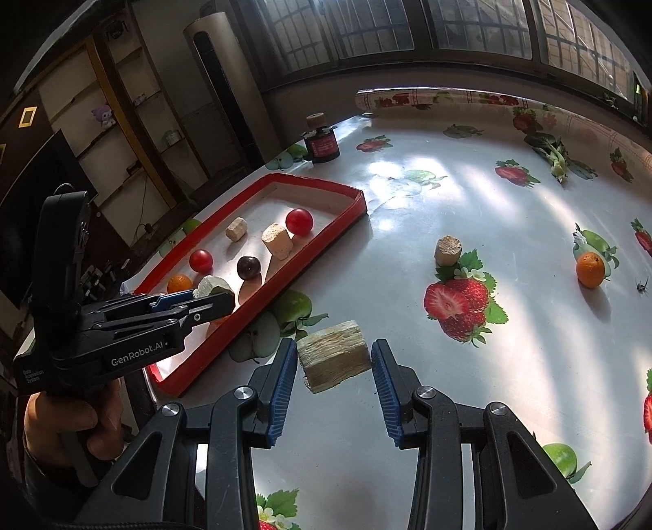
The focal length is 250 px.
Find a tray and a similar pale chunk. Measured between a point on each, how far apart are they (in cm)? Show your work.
Tray: pixel (326, 185), depth ≈ 31.5 cm
Similar pale chunk: pixel (334, 356), depth ≈ 11.2 cm
Difference across the image ≈ 16.0 cm
Depth difference = 31.5 − 11.2 = 20.3 cm
Distance = √(difference across the image² + depth difference²) = √(16.0² + 20.3²) = 25.8 cm
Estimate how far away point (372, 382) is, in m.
0.171
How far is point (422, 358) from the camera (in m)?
0.172
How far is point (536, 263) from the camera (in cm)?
18.7
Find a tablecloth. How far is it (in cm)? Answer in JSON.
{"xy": [469, 195], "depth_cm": 27.2}
